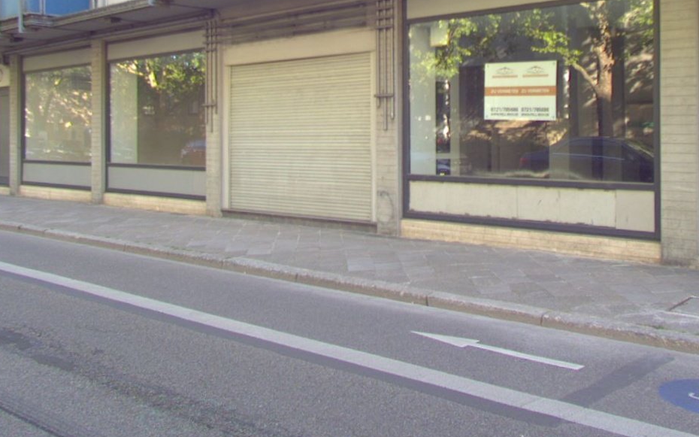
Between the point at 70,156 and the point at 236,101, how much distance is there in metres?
8.49

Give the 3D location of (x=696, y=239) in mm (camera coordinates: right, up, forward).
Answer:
(3587, -206, 7758)

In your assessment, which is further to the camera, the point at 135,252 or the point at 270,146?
the point at 270,146

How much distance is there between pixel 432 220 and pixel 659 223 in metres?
3.06

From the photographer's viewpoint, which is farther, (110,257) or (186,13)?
(186,13)

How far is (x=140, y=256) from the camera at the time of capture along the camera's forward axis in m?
10.5

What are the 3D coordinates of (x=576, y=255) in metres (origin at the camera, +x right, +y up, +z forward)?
(2.62, -0.41, 8.70)

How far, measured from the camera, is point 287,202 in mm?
12130

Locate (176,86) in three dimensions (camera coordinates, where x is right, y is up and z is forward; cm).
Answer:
(-504, 372, 2163)

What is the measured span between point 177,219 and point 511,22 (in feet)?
22.6

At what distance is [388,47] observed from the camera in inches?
406

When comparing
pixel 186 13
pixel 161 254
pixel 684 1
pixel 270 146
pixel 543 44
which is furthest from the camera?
pixel 543 44

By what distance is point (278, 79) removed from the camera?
12.0 m

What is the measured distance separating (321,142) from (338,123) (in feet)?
1.48

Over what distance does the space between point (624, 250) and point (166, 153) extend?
15.7 meters

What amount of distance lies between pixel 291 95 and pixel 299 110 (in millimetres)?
324

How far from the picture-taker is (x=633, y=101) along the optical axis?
1632 centimetres

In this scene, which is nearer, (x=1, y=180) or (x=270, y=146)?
(x=270, y=146)

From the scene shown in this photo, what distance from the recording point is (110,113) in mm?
15834

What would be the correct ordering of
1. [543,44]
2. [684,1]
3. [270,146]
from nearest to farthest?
[684,1], [270,146], [543,44]

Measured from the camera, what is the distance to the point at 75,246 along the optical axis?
11693 mm

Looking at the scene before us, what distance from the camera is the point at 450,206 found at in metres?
9.95

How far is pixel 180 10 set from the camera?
12.7 metres
